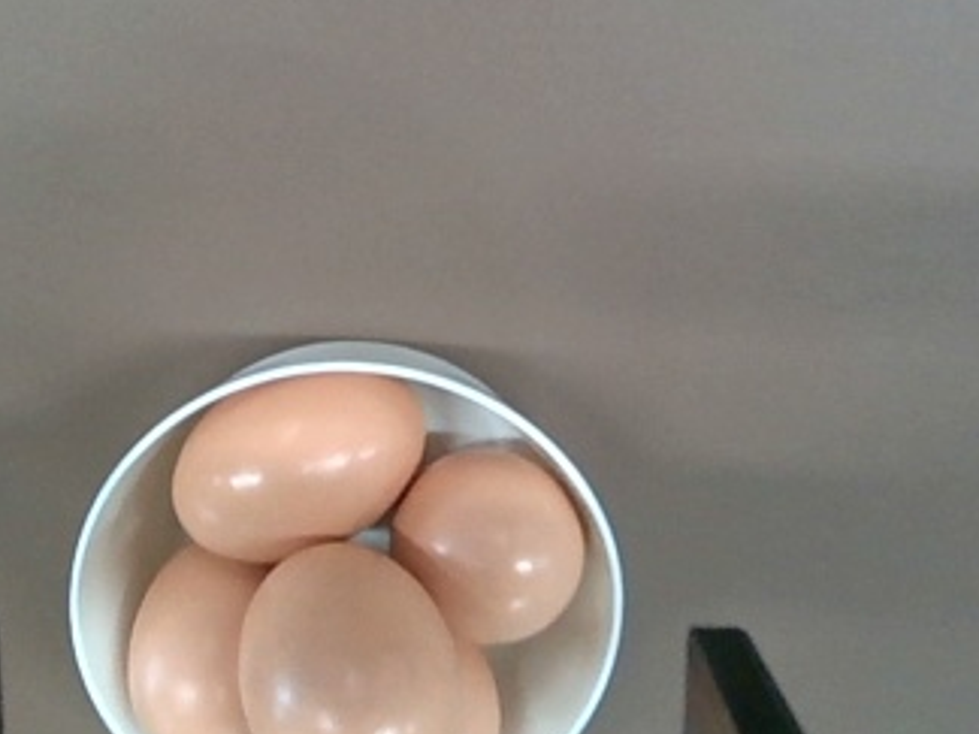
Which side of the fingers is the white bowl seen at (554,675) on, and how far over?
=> 1.6 inches right.
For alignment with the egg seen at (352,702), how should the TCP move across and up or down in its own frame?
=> 0.1 inches left, then 1.5 inches down.
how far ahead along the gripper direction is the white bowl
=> 3.8 inches.
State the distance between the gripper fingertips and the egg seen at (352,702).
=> 2.6 inches.
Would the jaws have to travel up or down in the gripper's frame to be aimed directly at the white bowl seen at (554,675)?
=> Down.
